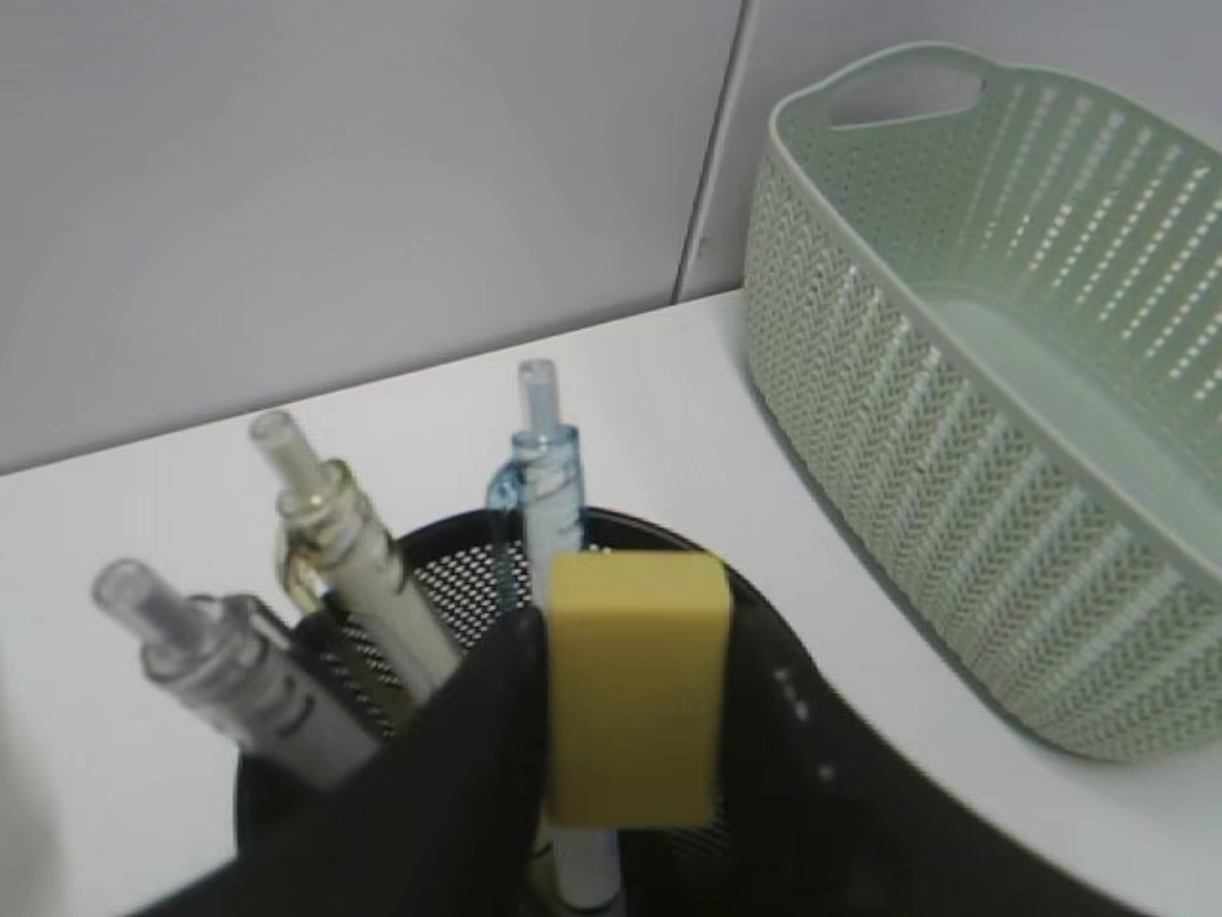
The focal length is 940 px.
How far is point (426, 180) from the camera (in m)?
0.268
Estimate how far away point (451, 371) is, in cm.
31.2
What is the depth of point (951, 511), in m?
0.232
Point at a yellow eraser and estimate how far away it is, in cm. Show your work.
Position in the image: (638, 619)
Edge pixels: (639, 553), (639, 826)
Apparent size = 826 - 553 = 273 px
Physical size: about 3.3 cm
Distance from the camera = focal length * physical size / apparent size = 940 * 3.3 / 273 = 11.4 cm
